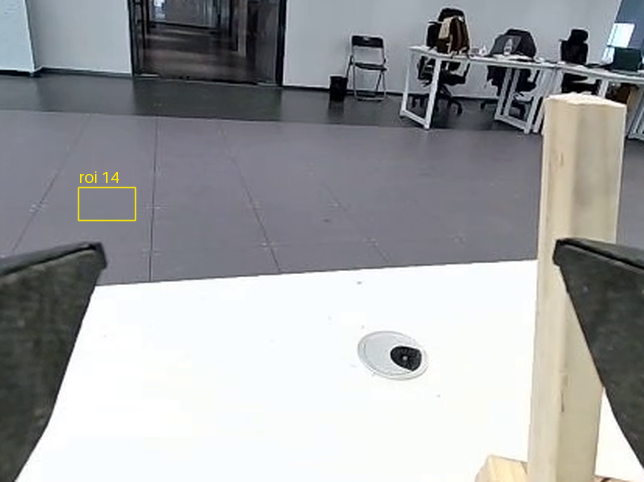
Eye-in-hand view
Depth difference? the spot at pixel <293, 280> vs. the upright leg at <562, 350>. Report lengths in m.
0.303 meters
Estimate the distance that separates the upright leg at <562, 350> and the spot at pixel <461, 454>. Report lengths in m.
0.151 meters
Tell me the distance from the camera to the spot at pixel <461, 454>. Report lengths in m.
0.304 meters
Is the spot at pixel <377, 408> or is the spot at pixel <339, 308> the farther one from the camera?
The spot at pixel <339, 308>
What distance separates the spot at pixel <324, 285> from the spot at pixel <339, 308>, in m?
0.045 meters
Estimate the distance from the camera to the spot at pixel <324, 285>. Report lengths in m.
0.485 meters
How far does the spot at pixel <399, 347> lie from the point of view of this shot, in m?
0.398 meters
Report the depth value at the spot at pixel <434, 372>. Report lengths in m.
0.375 meters
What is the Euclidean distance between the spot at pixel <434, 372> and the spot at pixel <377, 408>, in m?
0.066 meters
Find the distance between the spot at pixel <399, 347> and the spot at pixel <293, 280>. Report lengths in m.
0.142 meters
